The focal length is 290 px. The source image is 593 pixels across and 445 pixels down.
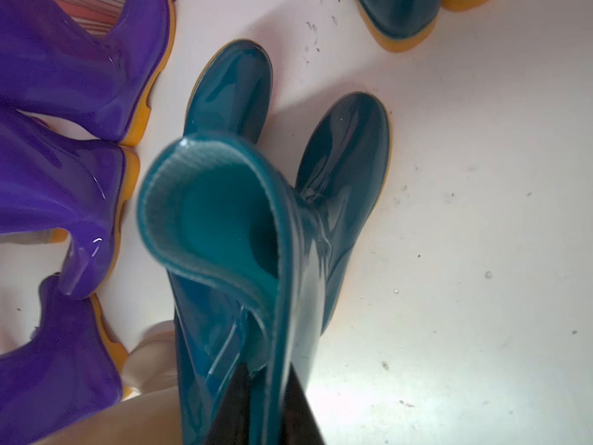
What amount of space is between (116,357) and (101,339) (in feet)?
0.120

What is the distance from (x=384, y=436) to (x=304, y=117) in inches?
13.02

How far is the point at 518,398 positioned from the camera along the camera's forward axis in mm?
274

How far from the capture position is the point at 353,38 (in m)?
0.328

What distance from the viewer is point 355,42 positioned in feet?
1.076

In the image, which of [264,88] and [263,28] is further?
[263,28]

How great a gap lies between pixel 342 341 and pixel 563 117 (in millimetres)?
277

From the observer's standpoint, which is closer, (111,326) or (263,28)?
(263,28)

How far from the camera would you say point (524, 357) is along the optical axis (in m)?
0.274

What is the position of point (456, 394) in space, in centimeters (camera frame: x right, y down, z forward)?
(14.6, 14.9, 28.9)

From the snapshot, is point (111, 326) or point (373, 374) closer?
point (373, 374)

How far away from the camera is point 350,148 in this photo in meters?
0.280

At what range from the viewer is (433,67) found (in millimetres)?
303

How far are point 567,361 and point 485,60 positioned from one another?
0.832 ft

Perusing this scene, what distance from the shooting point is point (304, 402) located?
0.251 feet

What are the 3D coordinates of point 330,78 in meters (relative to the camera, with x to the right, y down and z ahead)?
(0.037, -0.156, 0.336)

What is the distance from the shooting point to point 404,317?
1.003 ft
